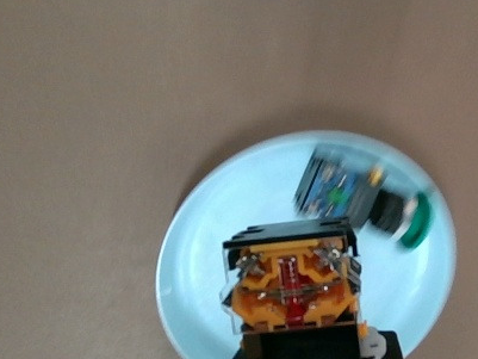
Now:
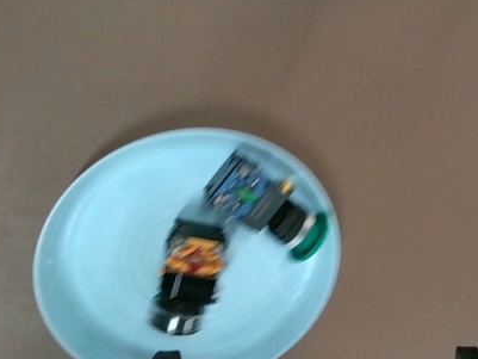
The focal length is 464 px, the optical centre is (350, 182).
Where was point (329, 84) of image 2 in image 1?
[394, 52]
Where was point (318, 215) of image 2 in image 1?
[418, 196]
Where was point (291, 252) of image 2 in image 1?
[400, 242]
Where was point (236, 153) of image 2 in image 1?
[315, 155]
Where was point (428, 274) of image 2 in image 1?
out of view
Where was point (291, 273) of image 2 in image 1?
[404, 264]
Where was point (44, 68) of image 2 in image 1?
[113, 124]
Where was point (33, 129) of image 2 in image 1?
[122, 185]
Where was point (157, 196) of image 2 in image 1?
[251, 218]
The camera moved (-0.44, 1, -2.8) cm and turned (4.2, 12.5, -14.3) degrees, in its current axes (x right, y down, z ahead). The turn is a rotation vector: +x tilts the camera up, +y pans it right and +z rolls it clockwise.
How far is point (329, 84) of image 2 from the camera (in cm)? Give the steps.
In image 1: (394, 52)
Lens distortion: small
With the camera's turn undone = (394, 52) rotated by (-4.2, -12.5, 14.3) degrees = (320, 90)
Shift in x = 320 - 329 = -9 px, too small to triangulate
Estimated depth ≈ 31.0 cm
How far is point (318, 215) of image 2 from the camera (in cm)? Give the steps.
In image 1: (418, 196)
Lens distortion: small
With the camera's turn undone = (418, 196) rotated by (-4.2, -12.5, 14.3) degrees = (308, 234)
Shift in y = 234 - 215 = 19 px
Pixels from centre = 234 - 182 = 52 px
Depth = (focal length · move down - pixels from centre · move ahead) / shift = (464 · 1 - 52 · (-2.8)) / 19 = (464 - (-145.6)) / 19 = 609.6 / 19 = 32.1 cm
